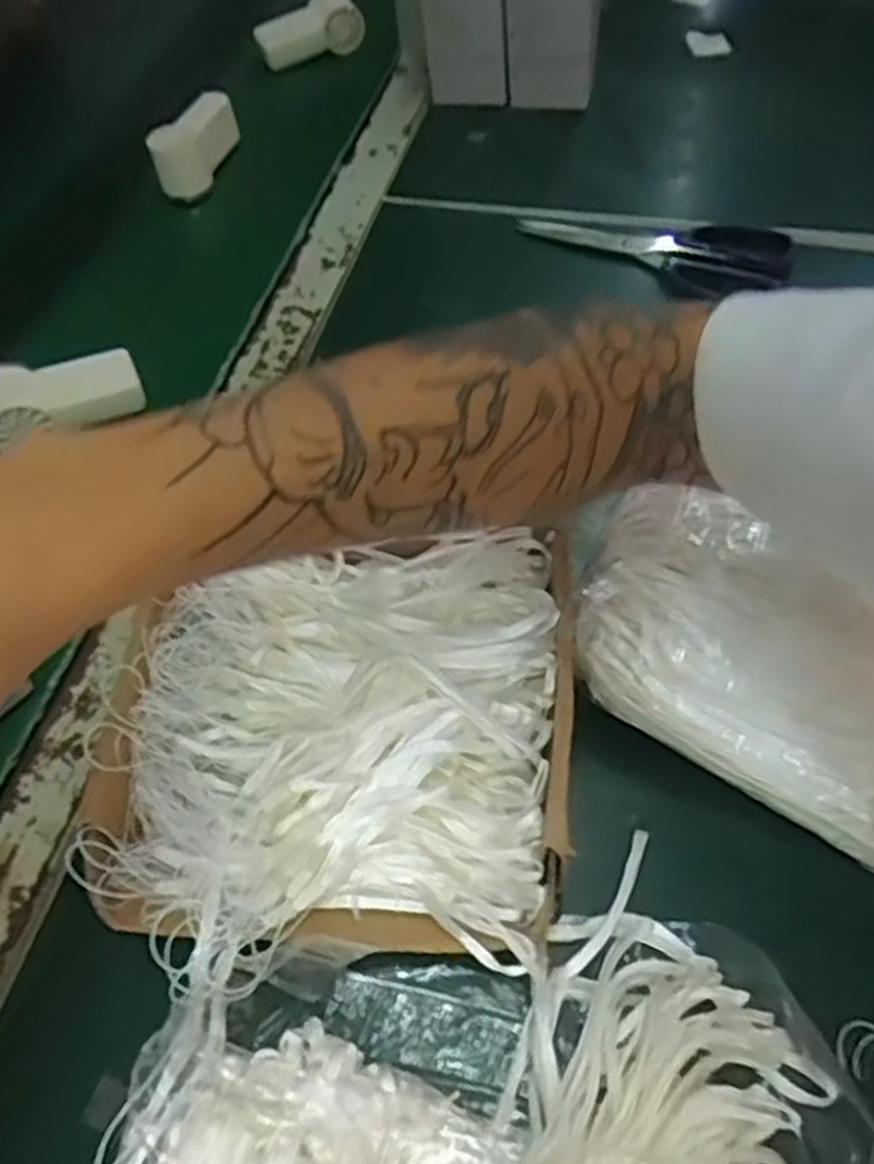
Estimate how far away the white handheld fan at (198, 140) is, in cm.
68.1
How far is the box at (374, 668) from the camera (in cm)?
37.7
